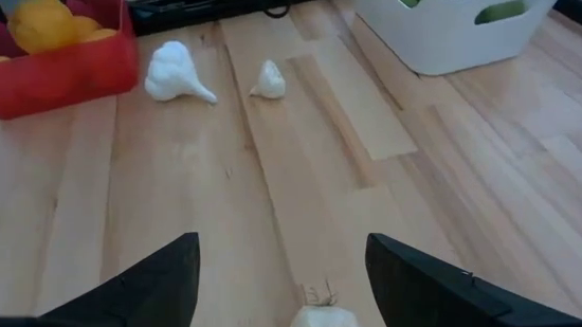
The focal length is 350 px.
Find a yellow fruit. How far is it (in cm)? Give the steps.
Location: (41, 23)
Endpoints: (11, 32), (72, 15)
Apparent size = sqrt((72 - 11)^2 + (32 - 15)^2) = 63 px
Physical size: about 6.0 cm
Distance from the camera = focal length * physical size / apparent size = 350 * 6.0 / 63 = 33.3 cm
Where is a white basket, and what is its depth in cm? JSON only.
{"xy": [432, 33], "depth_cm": 31.8}
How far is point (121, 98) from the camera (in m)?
0.388
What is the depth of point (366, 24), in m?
0.427
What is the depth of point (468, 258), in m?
0.232
